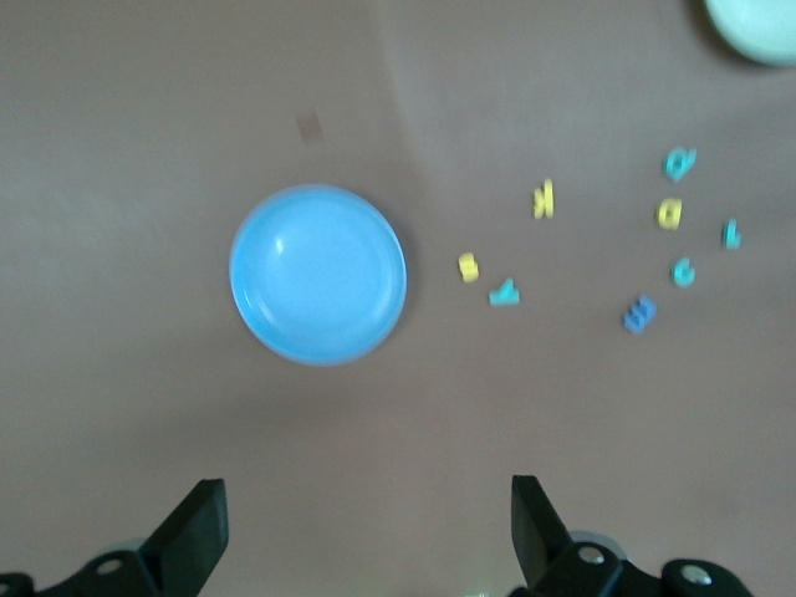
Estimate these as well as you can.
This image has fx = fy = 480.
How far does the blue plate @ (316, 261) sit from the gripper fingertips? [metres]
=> 0.418 metres.
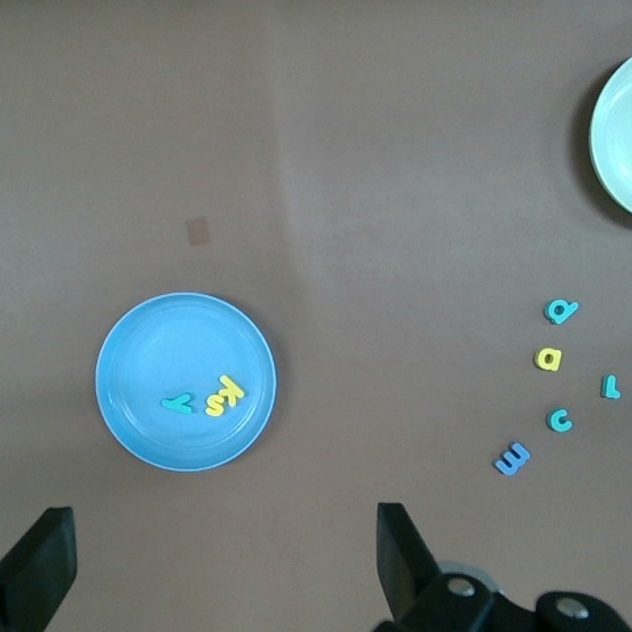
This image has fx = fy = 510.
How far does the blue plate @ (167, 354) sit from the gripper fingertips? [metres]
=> 0.422 metres.
